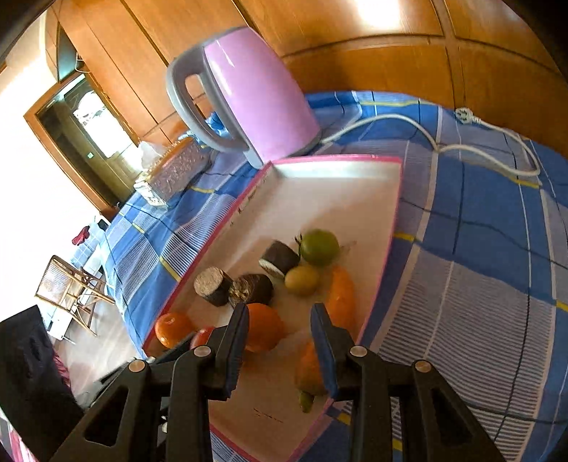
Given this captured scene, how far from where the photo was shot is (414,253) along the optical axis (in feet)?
0.562

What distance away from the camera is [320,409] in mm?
115

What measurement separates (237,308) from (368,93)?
43.4cm

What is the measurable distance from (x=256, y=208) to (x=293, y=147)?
0.119 m

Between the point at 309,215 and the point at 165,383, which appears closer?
the point at 165,383

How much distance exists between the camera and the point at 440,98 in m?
0.279

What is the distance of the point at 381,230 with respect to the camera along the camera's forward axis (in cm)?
19.5

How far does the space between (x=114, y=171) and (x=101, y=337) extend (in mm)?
2854

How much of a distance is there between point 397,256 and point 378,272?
24 millimetres

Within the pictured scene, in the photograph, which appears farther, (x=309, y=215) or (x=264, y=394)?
(x=309, y=215)

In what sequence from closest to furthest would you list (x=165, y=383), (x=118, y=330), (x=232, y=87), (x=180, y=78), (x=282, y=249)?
(x=165, y=383) < (x=282, y=249) < (x=180, y=78) < (x=232, y=87) < (x=118, y=330)

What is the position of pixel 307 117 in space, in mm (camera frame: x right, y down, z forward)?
(38, -183, 323)

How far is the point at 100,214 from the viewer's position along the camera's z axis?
1720 millimetres

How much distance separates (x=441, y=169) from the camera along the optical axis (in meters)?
0.203

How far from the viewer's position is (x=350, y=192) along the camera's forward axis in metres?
0.244

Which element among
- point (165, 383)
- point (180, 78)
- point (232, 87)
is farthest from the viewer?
point (232, 87)

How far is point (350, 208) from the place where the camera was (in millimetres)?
229

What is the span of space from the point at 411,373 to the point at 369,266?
0.123 m

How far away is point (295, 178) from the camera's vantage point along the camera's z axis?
12.07 inches

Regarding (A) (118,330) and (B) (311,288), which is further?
(A) (118,330)

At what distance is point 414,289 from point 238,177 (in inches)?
13.17

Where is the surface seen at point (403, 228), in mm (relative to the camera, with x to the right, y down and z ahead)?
(115, -4, 191)

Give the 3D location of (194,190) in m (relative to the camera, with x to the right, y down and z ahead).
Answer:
(-0.198, -0.093, 0.462)
